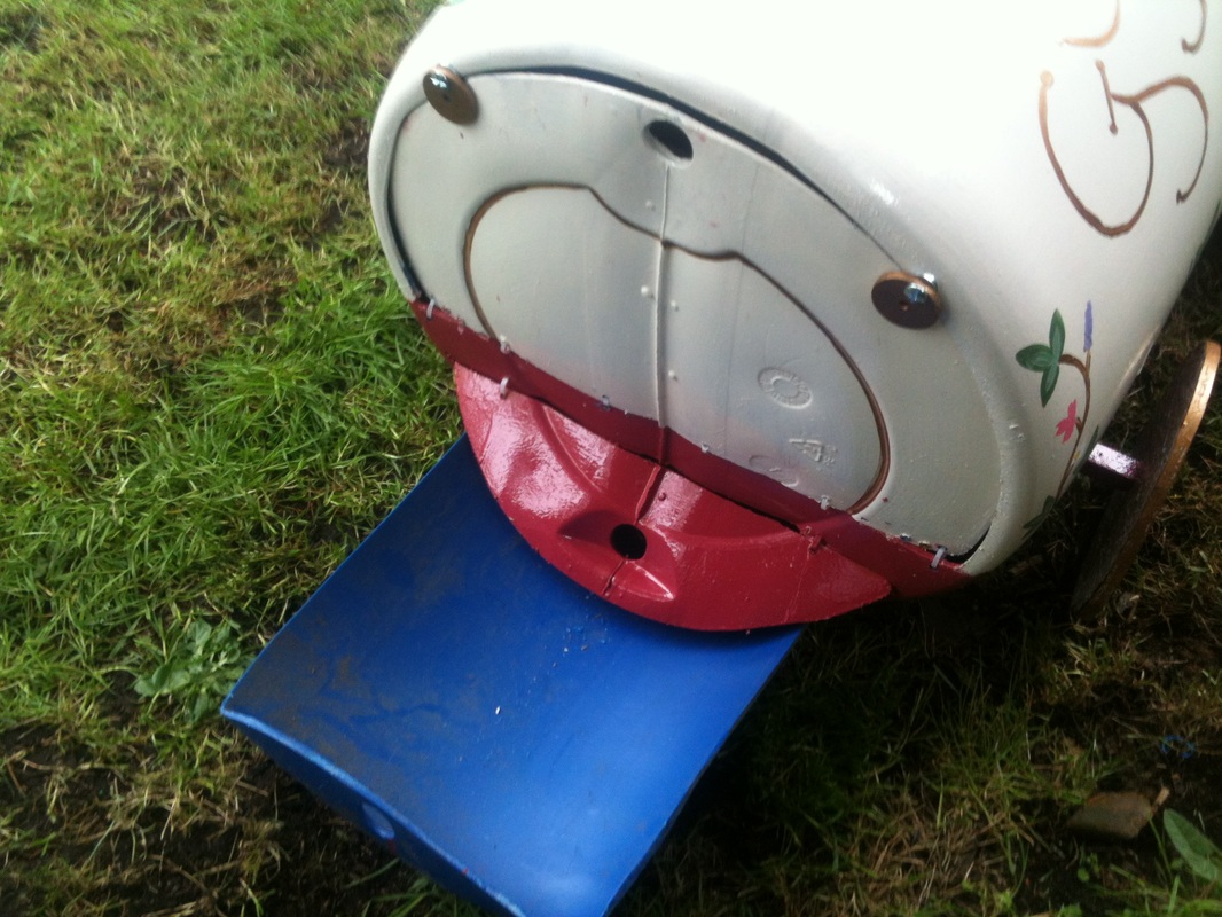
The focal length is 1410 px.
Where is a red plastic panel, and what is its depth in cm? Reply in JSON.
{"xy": [663, 508], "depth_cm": 109.6}
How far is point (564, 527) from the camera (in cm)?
111.7
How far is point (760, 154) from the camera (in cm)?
73.0
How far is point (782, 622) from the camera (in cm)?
105.3
